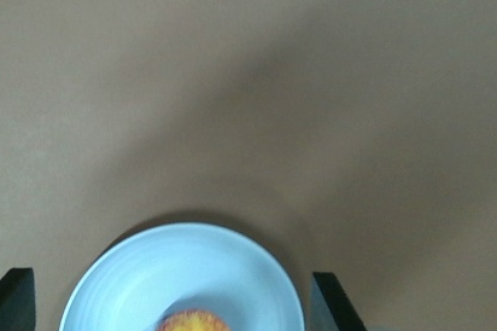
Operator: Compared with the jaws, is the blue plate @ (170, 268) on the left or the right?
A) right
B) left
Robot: B)
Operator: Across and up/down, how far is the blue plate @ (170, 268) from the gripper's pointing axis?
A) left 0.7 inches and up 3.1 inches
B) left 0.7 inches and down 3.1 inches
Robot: B)
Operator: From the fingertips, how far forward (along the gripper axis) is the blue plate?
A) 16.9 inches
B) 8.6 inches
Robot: B)
